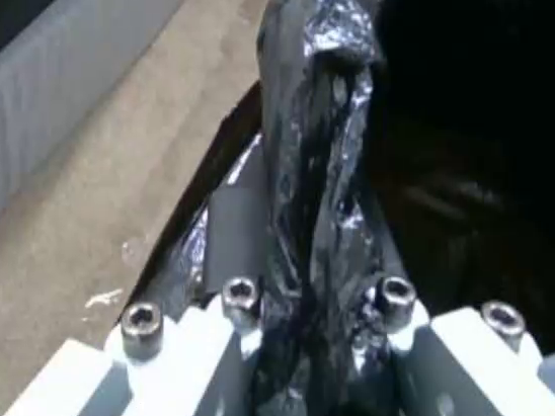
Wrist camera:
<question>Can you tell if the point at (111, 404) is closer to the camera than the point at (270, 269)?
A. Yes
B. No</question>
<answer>A</answer>
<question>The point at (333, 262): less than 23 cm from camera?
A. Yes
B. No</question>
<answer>A</answer>
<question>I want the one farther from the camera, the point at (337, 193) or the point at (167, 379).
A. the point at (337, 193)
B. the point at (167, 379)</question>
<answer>A</answer>
